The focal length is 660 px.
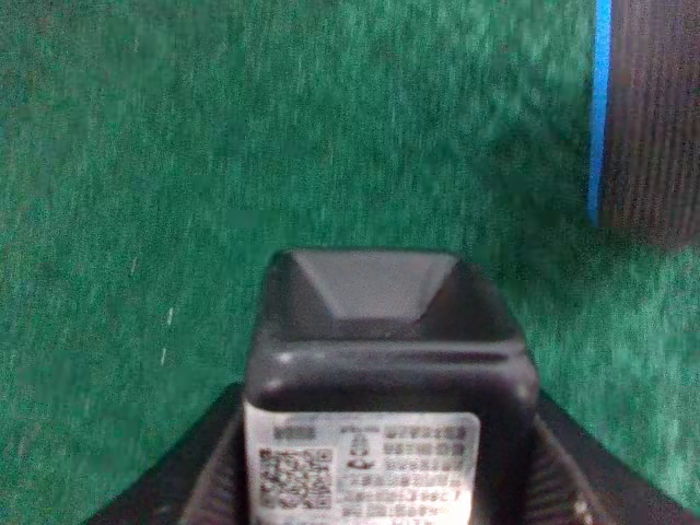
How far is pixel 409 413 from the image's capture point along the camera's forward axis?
8.9 centimetres

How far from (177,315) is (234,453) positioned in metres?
0.181

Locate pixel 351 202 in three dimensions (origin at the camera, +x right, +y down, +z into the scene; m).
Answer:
(0.001, -0.022, 0.260)

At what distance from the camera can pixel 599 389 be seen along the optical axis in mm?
267

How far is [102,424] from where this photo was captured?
0.273 m

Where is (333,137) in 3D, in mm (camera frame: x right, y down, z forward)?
(-6, -47, 256)

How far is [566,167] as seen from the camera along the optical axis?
256 mm

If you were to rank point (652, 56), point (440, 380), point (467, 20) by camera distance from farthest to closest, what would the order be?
point (467, 20)
point (652, 56)
point (440, 380)

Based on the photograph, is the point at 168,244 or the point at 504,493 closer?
the point at 504,493

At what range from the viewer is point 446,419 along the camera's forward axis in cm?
8.9

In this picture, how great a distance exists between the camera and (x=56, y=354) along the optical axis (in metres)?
0.271

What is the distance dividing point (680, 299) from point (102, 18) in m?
0.247

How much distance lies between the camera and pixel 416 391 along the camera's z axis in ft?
0.288

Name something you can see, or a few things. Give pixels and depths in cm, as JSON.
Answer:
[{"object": "box", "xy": [382, 361], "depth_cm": 8.8}]

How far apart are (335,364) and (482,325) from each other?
2.3 centimetres

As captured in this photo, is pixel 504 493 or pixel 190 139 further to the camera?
pixel 190 139

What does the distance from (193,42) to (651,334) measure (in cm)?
21.0

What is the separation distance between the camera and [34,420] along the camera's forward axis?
27.4 centimetres
